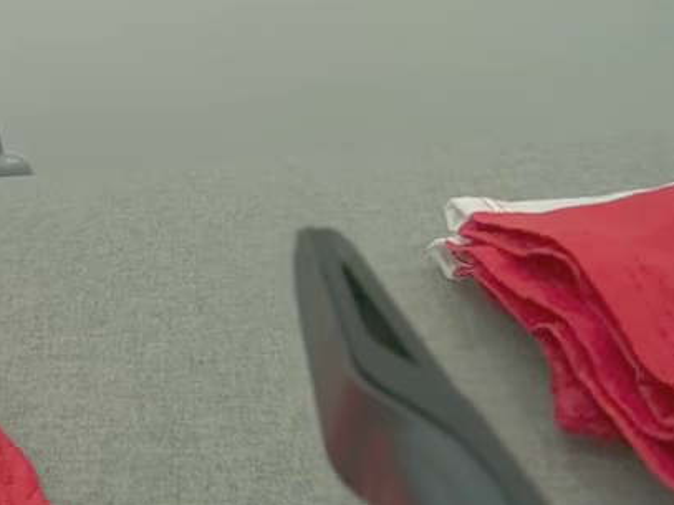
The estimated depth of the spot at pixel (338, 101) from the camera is 79.6 centimetres.
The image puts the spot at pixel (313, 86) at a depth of 78.5 centimetres.
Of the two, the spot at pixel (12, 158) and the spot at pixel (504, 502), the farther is the spot at pixel (12, 158).
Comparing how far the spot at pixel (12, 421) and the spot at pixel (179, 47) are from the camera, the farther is the spot at pixel (179, 47).
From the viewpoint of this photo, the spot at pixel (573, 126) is 83.2 centimetres away.
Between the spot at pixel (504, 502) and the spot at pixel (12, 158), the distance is 79.1 centimetres.
